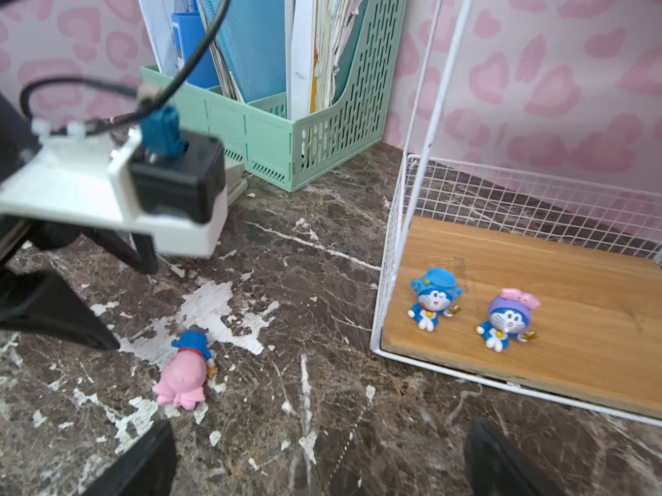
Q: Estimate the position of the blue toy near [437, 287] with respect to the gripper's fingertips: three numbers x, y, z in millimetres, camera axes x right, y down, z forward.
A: (88, -24, 156)
